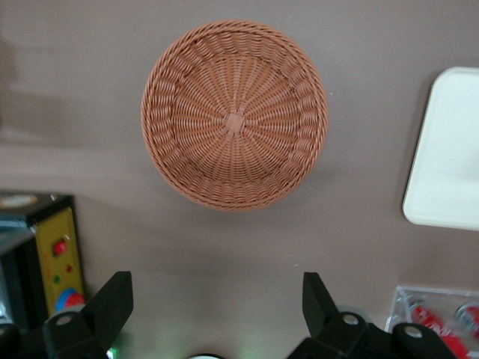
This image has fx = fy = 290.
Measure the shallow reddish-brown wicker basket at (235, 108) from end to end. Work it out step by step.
Actual size ≈ 28.8 cm
Edge pixels: (234, 20), (234, 210)
Size in the image = 210 − 20 = 190 px
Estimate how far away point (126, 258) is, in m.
0.594
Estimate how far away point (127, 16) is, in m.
0.472
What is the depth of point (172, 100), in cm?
48.8
